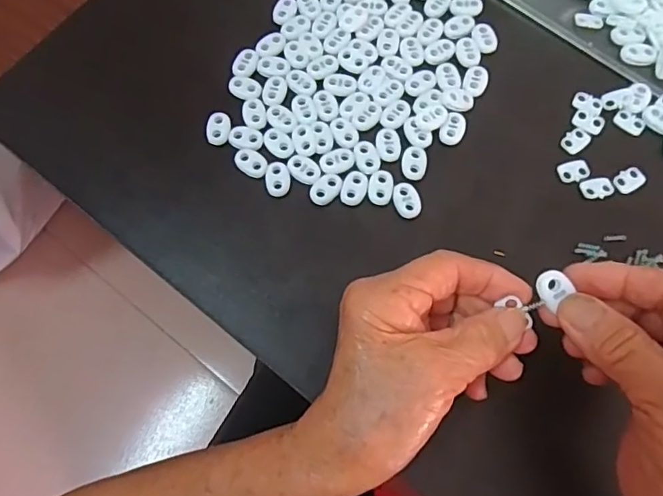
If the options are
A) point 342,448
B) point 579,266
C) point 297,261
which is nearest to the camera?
point 342,448

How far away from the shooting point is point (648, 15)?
1.142 ft

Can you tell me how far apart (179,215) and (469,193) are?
0.18 m

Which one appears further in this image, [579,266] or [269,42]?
[269,42]

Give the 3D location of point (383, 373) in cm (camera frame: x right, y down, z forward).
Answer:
(2.1, 5.0, 22.1)

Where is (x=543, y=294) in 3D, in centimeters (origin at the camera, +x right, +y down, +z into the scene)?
(9.7, 2.1, 25.0)

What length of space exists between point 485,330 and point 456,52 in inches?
8.14

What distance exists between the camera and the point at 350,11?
356 mm

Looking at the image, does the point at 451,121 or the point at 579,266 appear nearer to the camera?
the point at 579,266

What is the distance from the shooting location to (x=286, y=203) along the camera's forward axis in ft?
1.07

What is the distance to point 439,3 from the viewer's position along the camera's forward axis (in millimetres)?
365

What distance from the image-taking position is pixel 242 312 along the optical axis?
12.16 inches

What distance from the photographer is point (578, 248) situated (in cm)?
32.1

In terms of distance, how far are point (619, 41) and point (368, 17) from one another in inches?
6.63

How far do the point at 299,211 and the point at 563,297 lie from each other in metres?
0.15

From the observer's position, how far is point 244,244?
12.65 inches

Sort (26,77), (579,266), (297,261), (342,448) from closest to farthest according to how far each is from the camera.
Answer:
(342,448)
(579,266)
(297,261)
(26,77)

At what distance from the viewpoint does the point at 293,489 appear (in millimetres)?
233

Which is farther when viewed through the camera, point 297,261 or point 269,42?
point 269,42

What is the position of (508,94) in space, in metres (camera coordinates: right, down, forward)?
(0.117, -0.103, 0.348)

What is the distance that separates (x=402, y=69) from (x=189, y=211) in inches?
6.70

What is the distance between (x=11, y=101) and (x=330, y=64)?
0.727 feet

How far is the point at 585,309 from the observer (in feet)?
0.79
